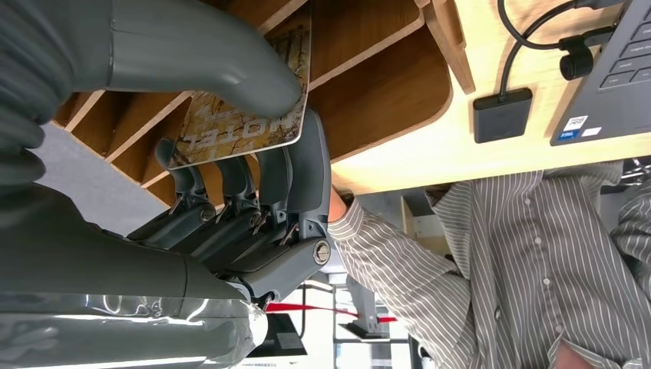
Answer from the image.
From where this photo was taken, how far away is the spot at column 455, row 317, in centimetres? 48.7 cm
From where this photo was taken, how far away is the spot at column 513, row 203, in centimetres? 53.3 cm
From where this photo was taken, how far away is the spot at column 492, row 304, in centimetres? 48.3 cm
